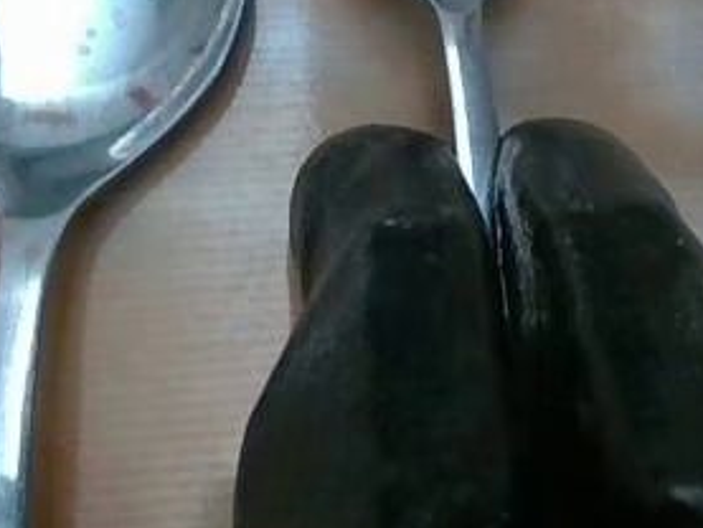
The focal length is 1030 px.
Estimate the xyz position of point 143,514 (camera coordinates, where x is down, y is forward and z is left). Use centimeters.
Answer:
(2.4, 10.3, 2.0)

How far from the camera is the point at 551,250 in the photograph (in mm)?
75

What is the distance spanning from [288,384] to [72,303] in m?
0.04

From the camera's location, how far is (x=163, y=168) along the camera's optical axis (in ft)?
0.37

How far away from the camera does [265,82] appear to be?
116mm

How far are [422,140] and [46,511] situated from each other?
0.05m

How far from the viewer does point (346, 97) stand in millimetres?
117

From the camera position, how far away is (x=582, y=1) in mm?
126

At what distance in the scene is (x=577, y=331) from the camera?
68mm

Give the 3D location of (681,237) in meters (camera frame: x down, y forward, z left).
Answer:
(-0.002, 0.075, -0.024)

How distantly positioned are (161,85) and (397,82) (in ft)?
0.09

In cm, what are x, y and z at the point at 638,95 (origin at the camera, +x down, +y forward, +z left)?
(-2.0, 12.3, -3.5)

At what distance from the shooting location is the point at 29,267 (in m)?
0.10

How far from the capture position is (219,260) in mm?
111

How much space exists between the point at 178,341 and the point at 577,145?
45mm

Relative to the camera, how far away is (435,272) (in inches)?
2.85

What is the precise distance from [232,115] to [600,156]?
4.4cm
